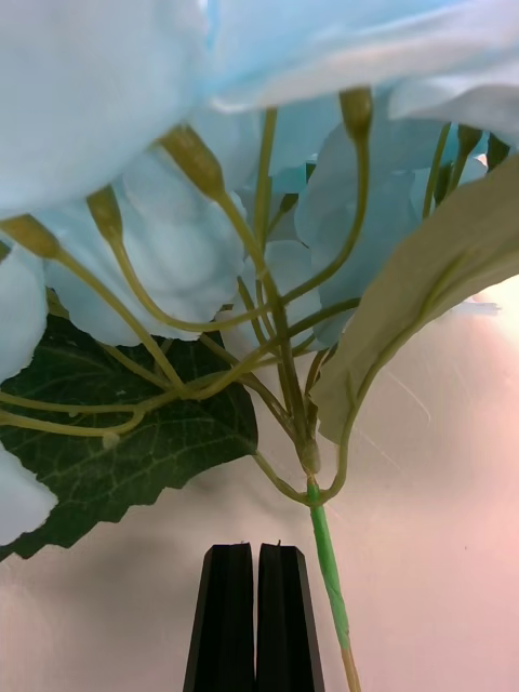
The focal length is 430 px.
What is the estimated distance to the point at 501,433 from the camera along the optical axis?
155 mm

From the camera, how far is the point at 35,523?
0.065 meters

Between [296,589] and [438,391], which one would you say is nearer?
[296,589]

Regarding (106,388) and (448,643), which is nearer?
(106,388)

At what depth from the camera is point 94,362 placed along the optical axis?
89mm

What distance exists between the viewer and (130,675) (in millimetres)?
108

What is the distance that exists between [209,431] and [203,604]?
0.035 m

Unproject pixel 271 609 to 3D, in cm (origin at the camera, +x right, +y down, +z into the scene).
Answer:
(0.3, 5.2, 8.3)

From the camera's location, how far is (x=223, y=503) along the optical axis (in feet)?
0.397

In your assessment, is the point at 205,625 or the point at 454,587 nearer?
the point at 205,625

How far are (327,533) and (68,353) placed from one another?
0.075 metres

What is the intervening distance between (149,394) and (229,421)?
2.0 centimetres

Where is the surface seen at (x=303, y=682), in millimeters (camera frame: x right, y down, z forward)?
(8, 58, 72)

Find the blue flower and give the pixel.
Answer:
(163,195)

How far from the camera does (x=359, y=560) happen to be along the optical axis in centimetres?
13.2

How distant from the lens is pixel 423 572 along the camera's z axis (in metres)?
0.138

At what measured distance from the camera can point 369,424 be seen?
138 mm

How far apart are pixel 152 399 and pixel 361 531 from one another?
86 mm
